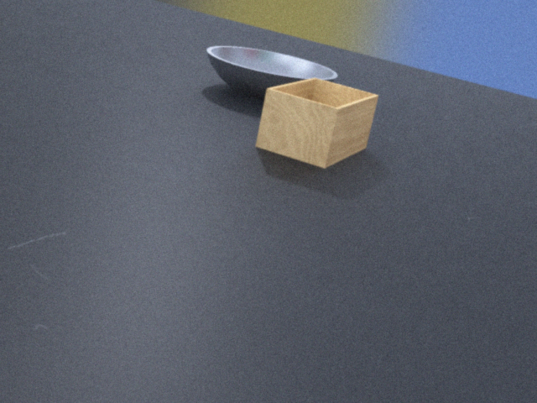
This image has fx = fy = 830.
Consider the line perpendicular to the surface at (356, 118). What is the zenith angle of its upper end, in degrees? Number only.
90
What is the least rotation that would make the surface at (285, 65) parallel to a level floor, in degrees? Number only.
59
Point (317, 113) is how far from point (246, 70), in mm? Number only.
126
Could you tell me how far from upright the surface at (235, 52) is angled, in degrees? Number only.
26
